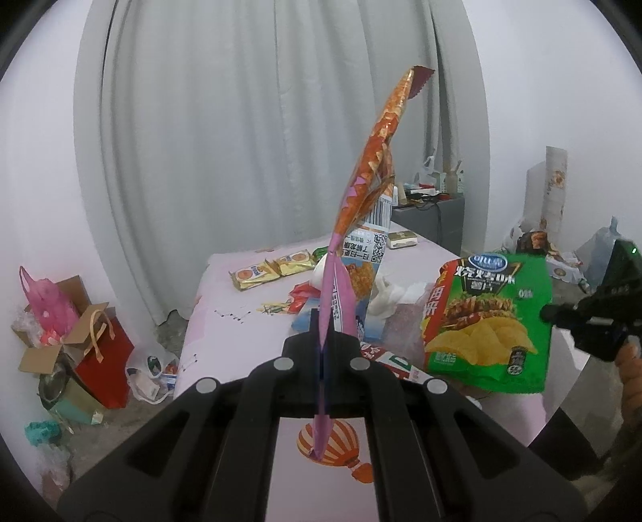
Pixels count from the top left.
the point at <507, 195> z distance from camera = 1.31 m
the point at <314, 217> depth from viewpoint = 1.26 m
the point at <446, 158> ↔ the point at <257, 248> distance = 1.38 m
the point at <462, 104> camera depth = 1.18 m
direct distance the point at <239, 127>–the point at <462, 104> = 1.36 m
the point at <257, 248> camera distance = 1.25 m
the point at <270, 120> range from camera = 1.03 m
